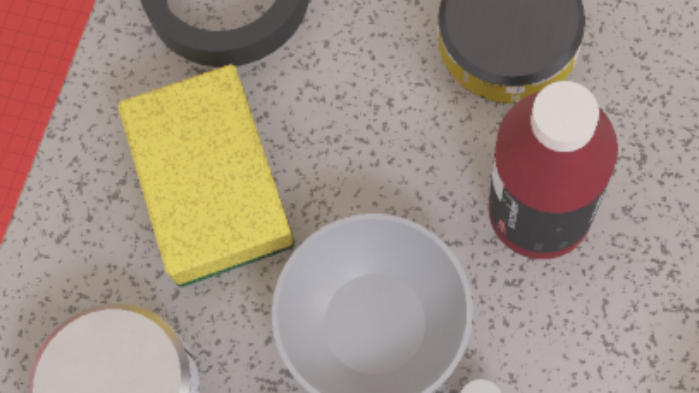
depth at the bottle at x=551, y=171: 58.2 cm
distance camera to pixel x=476, y=155: 71.6 cm
camera depth of pixel x=488, y=100: 72.6 cm
